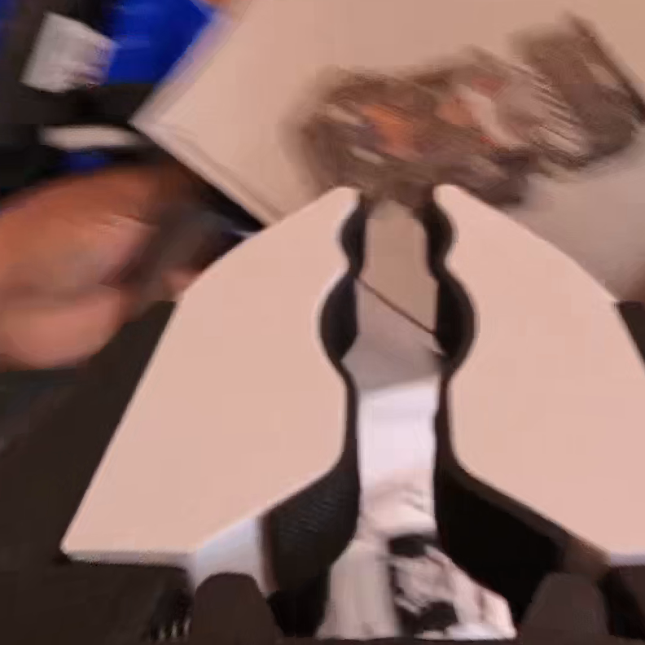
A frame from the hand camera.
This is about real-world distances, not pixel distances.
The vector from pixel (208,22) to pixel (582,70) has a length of 0.380 metres.
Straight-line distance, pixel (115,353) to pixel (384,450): 0.295 metres.
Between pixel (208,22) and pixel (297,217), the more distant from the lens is pixel (208,22).
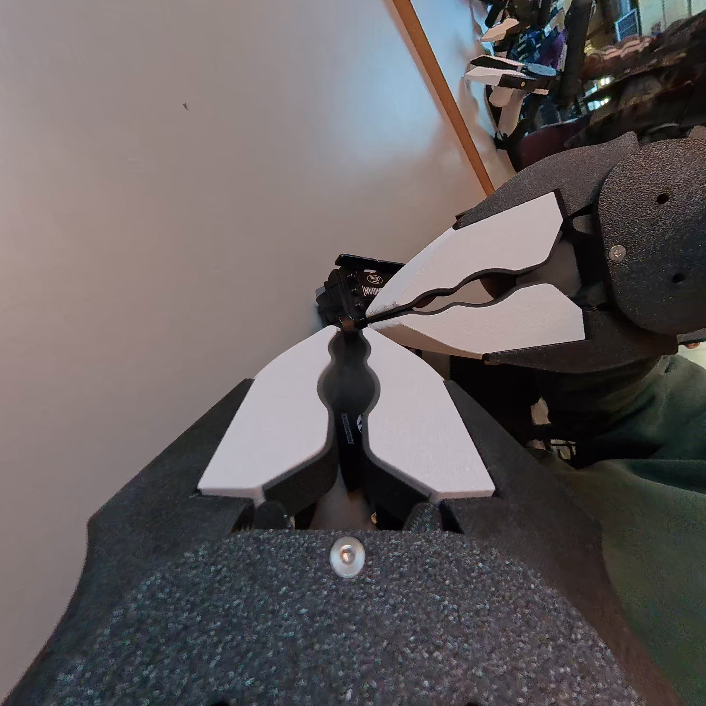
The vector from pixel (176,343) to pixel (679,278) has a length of 0.194 metres.
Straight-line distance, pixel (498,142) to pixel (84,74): 0.668 metres.
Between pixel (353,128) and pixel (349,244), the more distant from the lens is pixel (353,128).
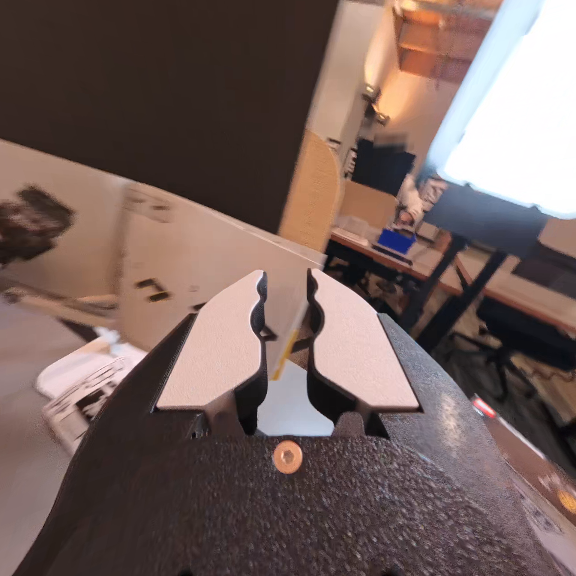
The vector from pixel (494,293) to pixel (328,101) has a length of 3.898 metres.
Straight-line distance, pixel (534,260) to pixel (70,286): 2.598 metres.
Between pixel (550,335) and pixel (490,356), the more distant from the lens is pixel (490,356).
